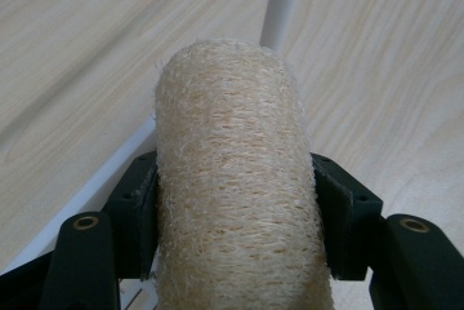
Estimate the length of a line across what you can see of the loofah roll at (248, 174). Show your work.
Real span ≈ 3.8 cm
Edges: (159, 175), (313, 174)
Span in the image = √((313 - 159)² + (175 - 174)²) = 154 px
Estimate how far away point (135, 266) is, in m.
0.070
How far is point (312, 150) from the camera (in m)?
0.141
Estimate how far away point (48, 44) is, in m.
0.168
